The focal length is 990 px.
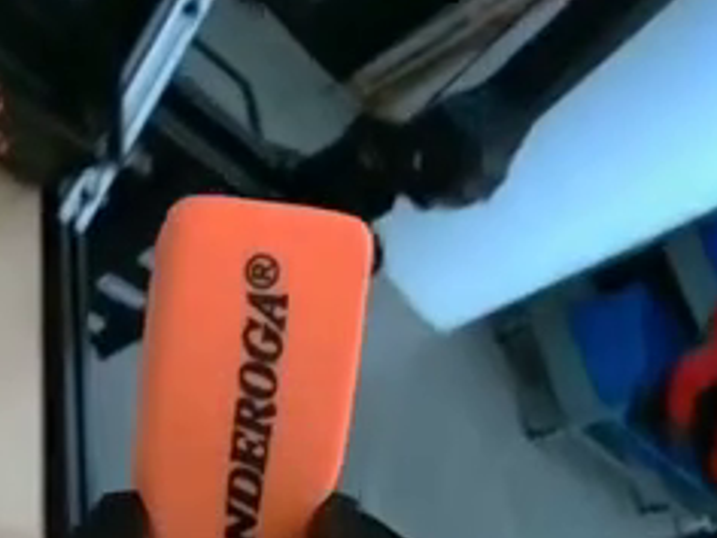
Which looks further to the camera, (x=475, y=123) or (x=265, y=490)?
(x=475, y=123)

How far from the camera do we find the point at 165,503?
3.89 inches

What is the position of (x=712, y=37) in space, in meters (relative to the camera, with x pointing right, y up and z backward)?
(0.973, 0.647, -3.188)

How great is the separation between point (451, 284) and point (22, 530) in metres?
3.242

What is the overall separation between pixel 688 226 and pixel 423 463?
1435mm

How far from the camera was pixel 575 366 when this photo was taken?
3786mm

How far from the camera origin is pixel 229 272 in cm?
10.1

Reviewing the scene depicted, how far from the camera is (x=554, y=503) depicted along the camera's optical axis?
3.764 metres

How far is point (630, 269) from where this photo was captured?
152.06 inches

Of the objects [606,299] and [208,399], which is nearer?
[208,399]

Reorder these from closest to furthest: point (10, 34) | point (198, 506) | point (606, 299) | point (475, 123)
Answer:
point (198, 506) < point (10, 34) < point (475, 123) < point (606, 299)

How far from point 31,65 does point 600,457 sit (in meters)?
4.211

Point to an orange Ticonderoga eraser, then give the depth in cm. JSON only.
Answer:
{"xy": [247, 478], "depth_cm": 10.0}

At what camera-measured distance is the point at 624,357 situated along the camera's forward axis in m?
3.736

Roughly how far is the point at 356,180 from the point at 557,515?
3.213 m

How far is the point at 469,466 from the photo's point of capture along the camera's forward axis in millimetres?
3232

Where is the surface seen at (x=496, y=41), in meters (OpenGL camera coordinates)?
(0.472, 0.825, -3.915)

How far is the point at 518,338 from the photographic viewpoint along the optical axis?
13.079 feet
